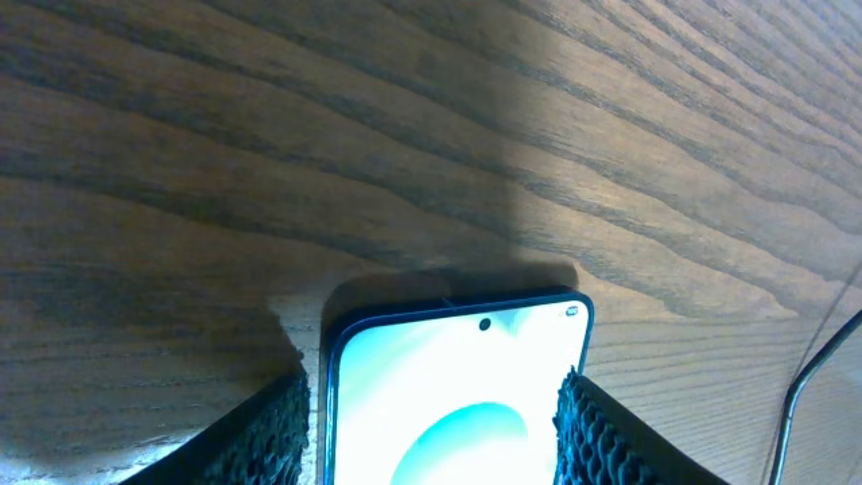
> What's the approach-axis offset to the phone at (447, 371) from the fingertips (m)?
0.010 m
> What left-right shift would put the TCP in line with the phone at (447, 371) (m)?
right: 0.004 m
